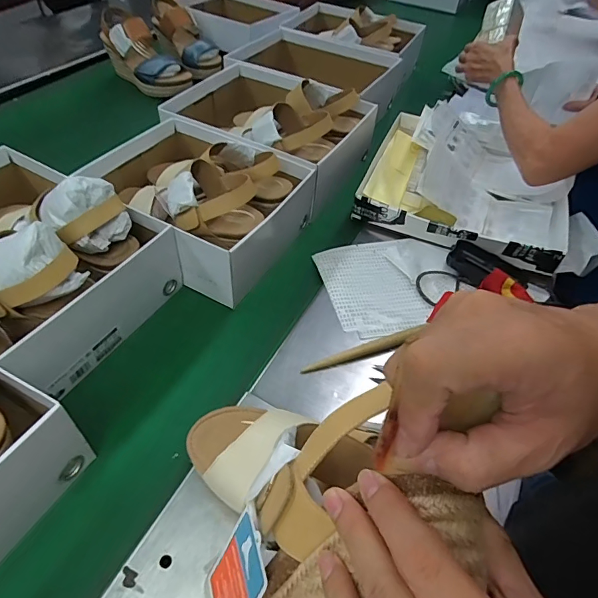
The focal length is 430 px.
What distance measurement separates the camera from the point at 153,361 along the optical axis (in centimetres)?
52.2

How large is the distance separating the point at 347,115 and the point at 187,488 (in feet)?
2.154

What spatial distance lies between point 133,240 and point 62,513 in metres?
0.300

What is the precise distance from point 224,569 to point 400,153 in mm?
751

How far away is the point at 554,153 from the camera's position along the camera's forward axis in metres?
0.623

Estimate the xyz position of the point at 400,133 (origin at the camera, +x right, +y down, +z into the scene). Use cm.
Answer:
(20.0, -32.6, 84.6)

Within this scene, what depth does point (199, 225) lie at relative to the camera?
55.4 centimetres

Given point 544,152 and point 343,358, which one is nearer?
point 343,358

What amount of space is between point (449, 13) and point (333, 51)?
0.883 metres

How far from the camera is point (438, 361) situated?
0.474ft

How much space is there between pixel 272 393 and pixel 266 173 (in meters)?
0.294

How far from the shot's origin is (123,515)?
39.9 cm

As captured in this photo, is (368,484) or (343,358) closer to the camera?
(368,484)

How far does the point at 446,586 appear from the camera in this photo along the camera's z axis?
0.147 meters

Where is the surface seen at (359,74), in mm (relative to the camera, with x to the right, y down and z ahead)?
(141, -527, 1005)

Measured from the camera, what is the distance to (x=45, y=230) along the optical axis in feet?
1.378

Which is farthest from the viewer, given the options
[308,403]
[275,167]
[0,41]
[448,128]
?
[0,41]

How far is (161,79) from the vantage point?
3.063 feet

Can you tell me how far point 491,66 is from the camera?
0.771 metres

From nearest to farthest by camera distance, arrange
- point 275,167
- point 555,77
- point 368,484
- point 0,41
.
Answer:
point 368,484 → point 275,167 → point 555,77 → point 0,41

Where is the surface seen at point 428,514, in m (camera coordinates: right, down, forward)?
(0.054, 0.090, 0.178)

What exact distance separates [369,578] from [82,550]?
32.9cm

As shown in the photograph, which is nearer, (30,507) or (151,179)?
(30,507)
